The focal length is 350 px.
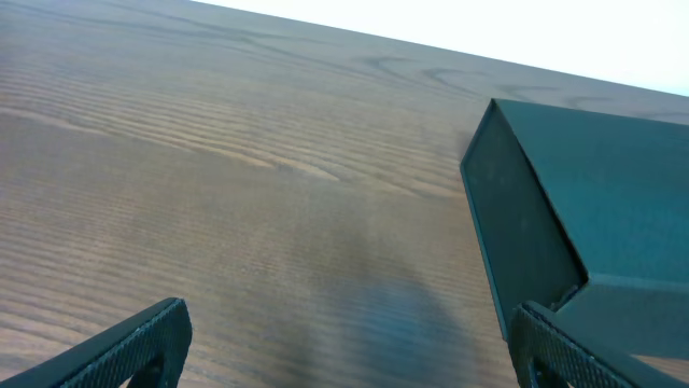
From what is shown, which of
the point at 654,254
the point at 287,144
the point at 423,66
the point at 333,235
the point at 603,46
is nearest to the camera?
the point at 654,254

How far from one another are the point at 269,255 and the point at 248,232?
0.028 meters

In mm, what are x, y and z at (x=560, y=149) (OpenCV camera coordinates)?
(149, -32, 243)

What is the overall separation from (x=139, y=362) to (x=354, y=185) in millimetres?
253

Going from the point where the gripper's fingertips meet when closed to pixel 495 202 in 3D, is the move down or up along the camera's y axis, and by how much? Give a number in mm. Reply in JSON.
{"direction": "up", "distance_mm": 28}

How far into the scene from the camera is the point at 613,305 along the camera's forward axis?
0.611 feet

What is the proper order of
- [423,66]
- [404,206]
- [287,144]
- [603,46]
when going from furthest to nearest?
[603,46], [423,66], [287,144], [404,206]

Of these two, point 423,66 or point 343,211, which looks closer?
point 343,211

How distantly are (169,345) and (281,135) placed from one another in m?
0.286

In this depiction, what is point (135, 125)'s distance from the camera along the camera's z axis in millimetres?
335

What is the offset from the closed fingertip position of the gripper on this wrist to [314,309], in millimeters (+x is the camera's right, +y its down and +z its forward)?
(-21, 43, 138)

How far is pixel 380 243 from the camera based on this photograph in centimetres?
27.8

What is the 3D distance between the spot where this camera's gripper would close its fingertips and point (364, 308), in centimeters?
14.9

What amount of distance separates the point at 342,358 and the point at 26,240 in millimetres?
229

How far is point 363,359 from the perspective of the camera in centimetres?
21.4

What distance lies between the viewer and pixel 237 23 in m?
0.528

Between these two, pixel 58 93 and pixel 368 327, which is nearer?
pixel 368 327

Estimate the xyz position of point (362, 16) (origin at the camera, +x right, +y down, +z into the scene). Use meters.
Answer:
(0.024, -0.288, 0.563)

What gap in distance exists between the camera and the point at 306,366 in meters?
0.207

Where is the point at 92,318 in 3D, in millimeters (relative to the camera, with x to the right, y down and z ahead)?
(-155, 75, 209)

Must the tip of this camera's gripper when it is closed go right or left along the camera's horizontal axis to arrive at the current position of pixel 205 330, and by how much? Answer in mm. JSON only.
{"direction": "left", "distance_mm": 87}

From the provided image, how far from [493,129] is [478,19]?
0.355 meters

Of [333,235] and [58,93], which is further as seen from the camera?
[58,93]

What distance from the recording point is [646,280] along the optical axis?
0.567 feet

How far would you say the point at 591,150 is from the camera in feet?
0.814

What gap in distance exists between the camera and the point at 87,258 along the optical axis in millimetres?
235

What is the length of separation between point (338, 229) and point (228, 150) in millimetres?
134
